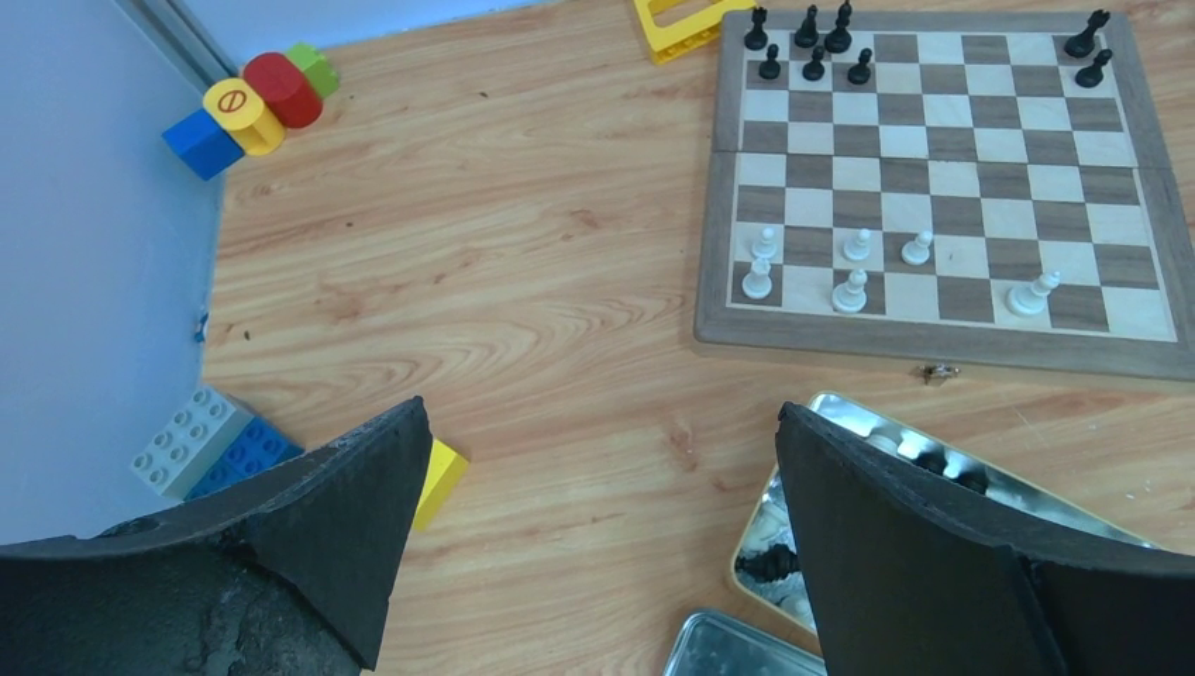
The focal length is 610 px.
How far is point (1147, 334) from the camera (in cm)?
34.1
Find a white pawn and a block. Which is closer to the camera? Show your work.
White pawn: pixel (1026, 295), depth ≈ 35.5 cm
Block: pixel (196, 140), depth ≈ 47.3 cm
Compare the depths: 35.5 < 47.3
Answer: white pawn
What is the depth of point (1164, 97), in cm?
43.2
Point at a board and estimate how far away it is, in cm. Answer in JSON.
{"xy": [968, 148], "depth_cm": 40.3}
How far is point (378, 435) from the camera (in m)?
0.117
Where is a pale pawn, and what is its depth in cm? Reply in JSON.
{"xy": [757, 280], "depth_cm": 37.5}
